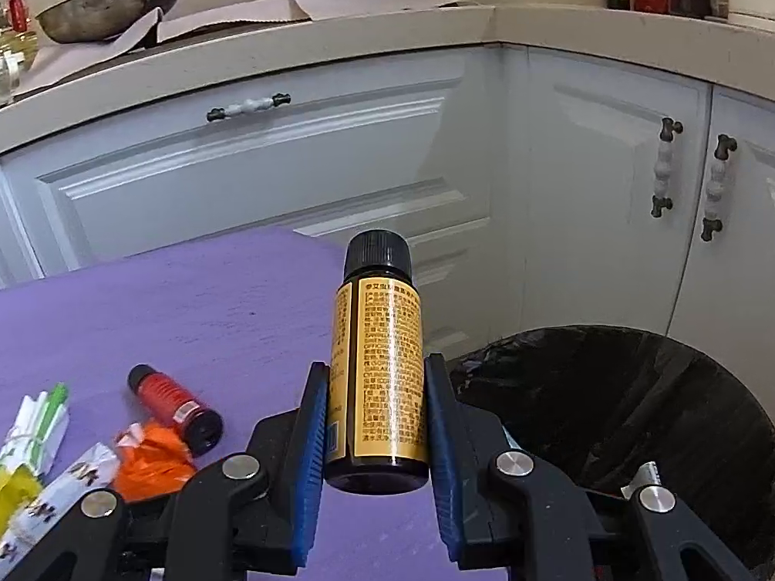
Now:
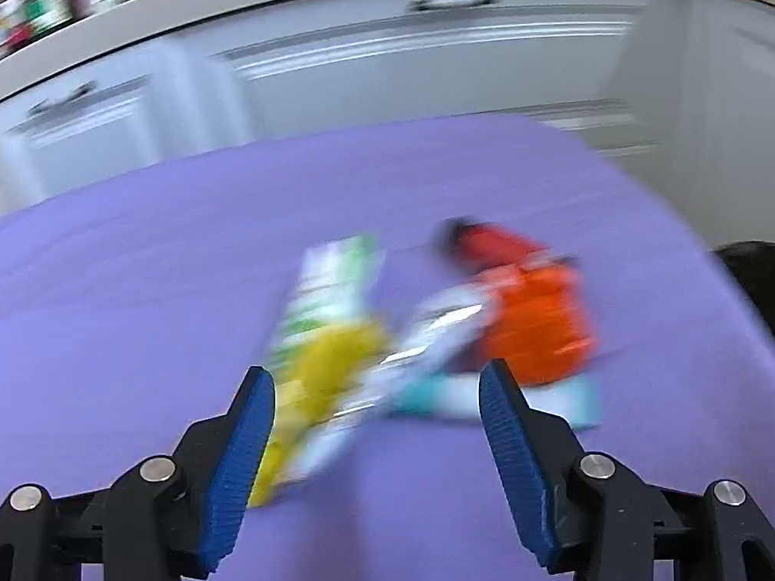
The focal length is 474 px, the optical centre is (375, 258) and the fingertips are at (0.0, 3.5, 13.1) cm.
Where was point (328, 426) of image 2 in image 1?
out of view
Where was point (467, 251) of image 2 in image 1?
[143, 399]
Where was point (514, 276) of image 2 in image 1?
[141, 434]
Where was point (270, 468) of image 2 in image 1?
out of view
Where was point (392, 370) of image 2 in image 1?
[31, 514]
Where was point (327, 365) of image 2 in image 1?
out of view
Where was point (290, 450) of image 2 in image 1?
out of view
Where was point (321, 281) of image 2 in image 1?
[19, 431]
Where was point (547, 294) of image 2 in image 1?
[151, 454]
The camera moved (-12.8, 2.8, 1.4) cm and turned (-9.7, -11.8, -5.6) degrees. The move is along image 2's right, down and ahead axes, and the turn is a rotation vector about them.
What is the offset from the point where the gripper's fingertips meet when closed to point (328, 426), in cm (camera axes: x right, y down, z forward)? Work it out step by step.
Match in image 1: out of view, so can't triangulate
Depth ≈ 15.9 cm
Right of the camera ≈ -1.6 cm
Down from the camera ≈ 5.9 cm
Offset = (right, down, depth) - fingertips = (-1.6, 5.9, 15.9) - (0.0, 3.5, 13.1) = (-1.6, 2.4, 2.8) cm
Is that point where the fingertips would close? no
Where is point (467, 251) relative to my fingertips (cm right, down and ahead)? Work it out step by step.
Match in image 1: (143, 399)
Lens distortion: too large to triangulate
Depth ≈ 24.0 cm
Right of the camera = (x - centre x) · depth / focal length = (467 - 375) · 24.0 / 474 = 4.7 cm
Down from the camera = (y - centre y) · depth / focal length = (251 - 258) · 24.0 / 474 = -0.4 cm
Offset = (right, down, depth) - fingertips = (4.7, -0.4, 24.0) - (0.0, 3.5, 13.1) = (4.7, -3.9, 10.9) cm
Is that point where the fingertips would close? no
